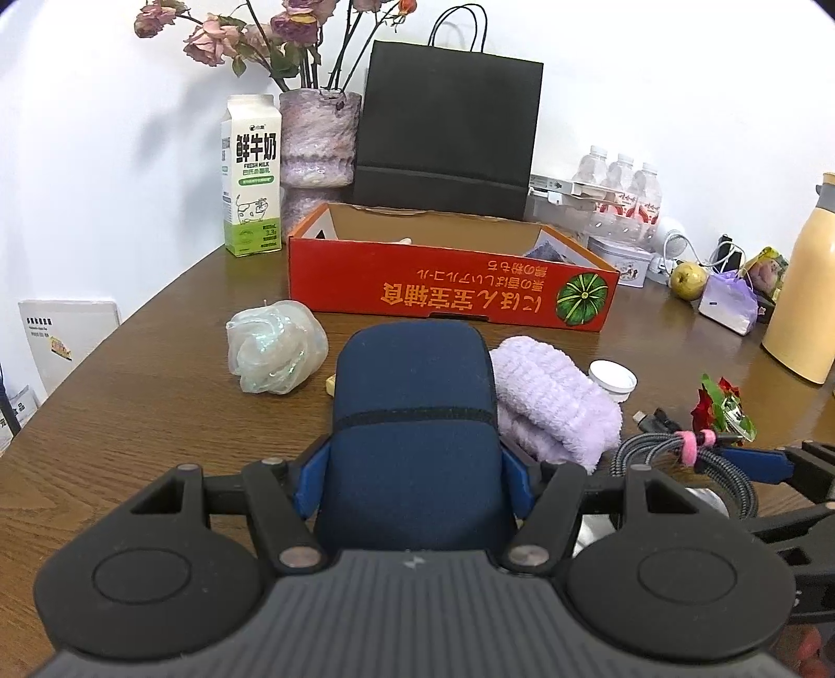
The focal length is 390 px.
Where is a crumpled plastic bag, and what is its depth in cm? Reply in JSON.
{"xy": [277, 355], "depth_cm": 21.5}
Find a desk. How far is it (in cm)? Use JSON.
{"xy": [131, 418], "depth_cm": 19.7}
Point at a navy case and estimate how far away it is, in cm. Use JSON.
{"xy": [415, 418], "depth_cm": 14.1}
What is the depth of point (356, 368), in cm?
16.3
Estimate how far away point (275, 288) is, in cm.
40.3
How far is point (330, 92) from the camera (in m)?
0.437
